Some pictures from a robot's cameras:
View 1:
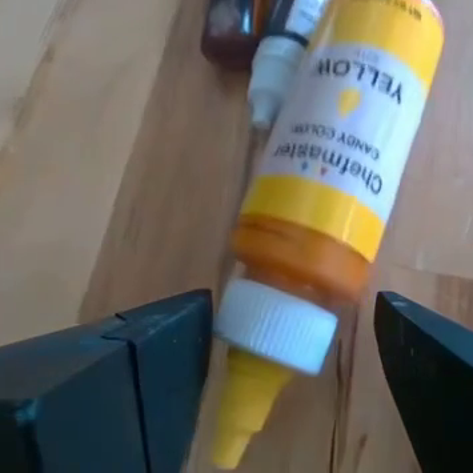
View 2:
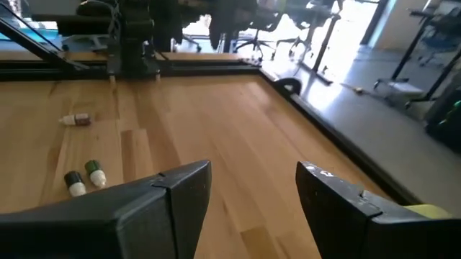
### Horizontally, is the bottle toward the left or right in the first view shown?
right

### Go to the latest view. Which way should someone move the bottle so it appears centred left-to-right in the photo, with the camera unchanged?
right

